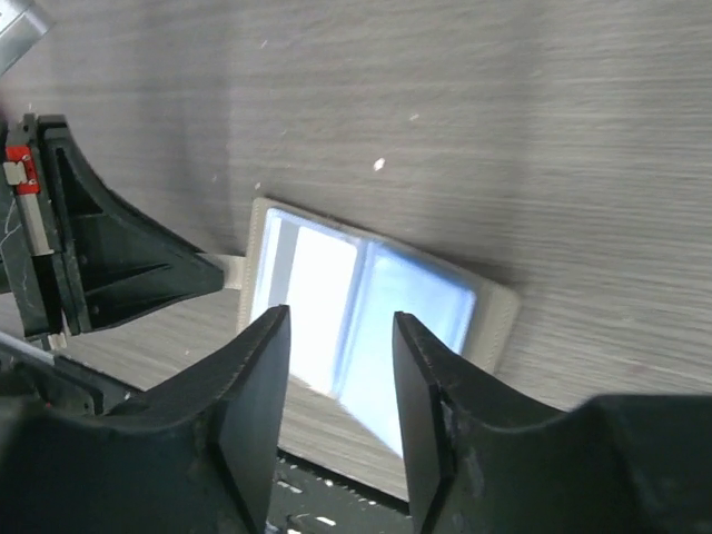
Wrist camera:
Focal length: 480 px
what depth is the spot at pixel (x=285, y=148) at ~27.0 cm.
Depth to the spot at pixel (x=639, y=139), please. ~19.1 cm.
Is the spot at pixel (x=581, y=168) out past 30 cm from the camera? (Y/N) N.
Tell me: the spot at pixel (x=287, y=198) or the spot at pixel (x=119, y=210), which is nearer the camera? The spot at pixel (x=119, y=210).
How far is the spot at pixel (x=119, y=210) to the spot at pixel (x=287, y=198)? ~8.9 cm.
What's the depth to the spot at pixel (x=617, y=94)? ~19.1 cm.
